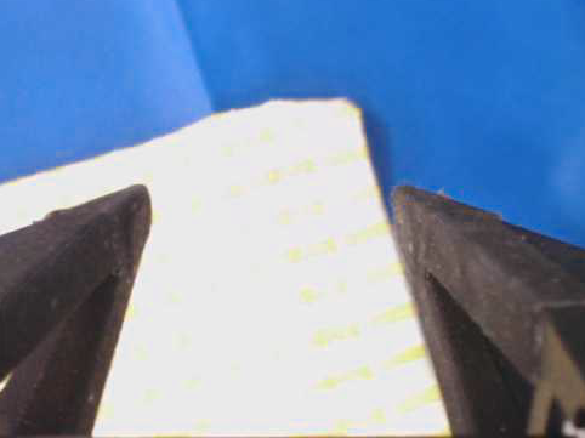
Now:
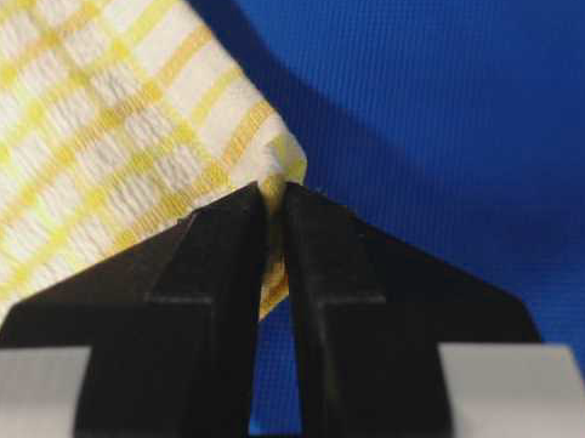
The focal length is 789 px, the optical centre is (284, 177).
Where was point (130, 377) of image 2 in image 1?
on the gripper
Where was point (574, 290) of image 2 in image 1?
out of view
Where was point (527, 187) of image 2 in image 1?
out of view
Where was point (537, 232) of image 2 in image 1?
out of view
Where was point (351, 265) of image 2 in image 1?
on the gripper
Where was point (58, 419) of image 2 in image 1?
out of view
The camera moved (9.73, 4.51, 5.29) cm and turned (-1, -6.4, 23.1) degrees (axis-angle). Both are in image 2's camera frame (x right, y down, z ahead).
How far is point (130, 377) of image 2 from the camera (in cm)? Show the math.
Match in image 1: it moves with the camera, so can't triangulate
Estimated depth ≈ 7.2 cm
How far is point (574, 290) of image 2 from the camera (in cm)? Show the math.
Match in image 1: out of view, so can't triangulate
Estimated depth ≈ 17.2 cm
